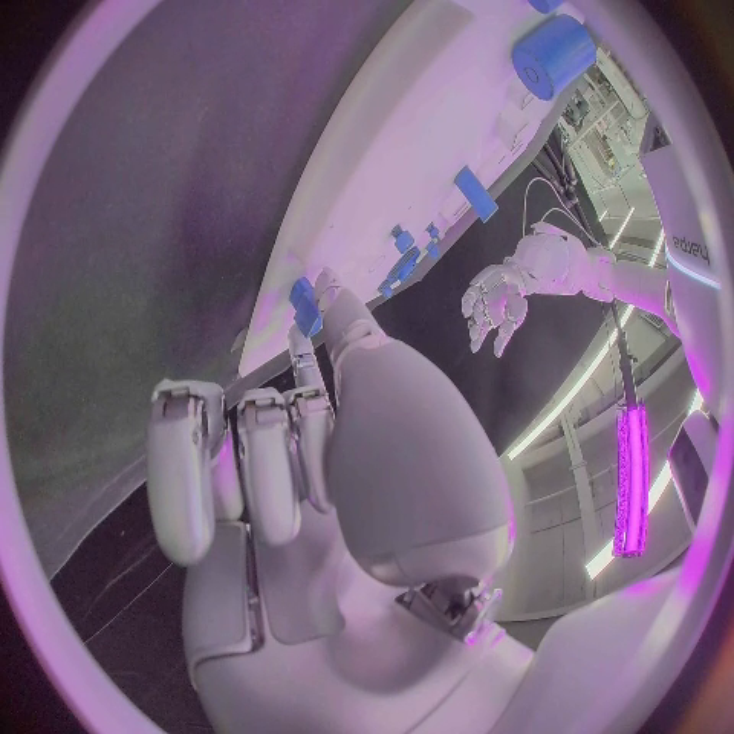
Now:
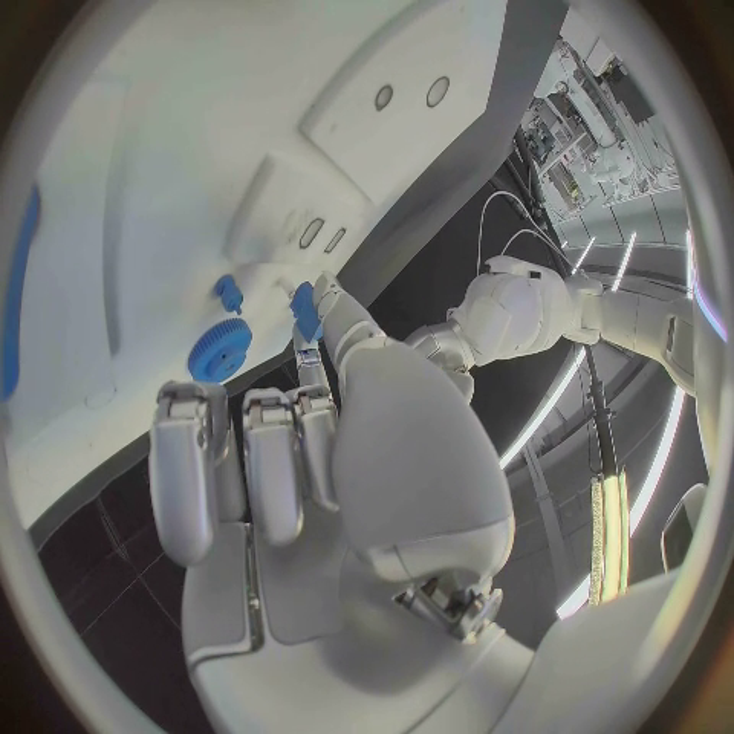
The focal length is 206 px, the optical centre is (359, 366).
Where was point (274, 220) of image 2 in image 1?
[454, 209]
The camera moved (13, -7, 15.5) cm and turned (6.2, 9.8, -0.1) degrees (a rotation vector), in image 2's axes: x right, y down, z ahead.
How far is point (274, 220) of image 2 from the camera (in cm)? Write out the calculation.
In image 1: (454, 209)
Lens distortion: too large to triangulate
Depth ≈ 10.1 cm
